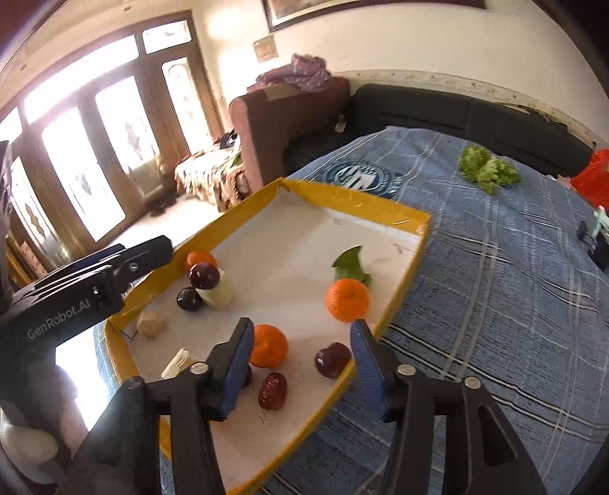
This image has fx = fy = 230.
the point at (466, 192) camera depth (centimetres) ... 30.3
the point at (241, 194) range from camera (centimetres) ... 160.8
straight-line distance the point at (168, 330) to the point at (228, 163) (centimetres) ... 174.9
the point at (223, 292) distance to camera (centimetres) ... 22.0
